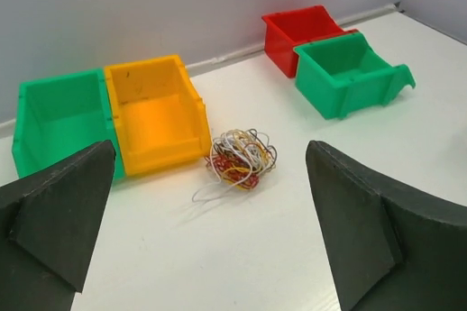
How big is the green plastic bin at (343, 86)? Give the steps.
Physical span: about 17.0 cm
Edges: (297, 86), (391, 65)
Span in pixels = sqrt((391 - 297)^2 + (86 - 65)^2) = 96 px
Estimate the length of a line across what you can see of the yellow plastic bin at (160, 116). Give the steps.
Physical span: about 11.9 cm
Edges: (114, 122), (202, 102)
Span in pixels = sqrt((202 - 114)^2 + (122 - 102)^2) = 90 px
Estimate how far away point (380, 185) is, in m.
0.093
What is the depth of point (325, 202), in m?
0.126
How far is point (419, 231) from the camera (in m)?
0.066
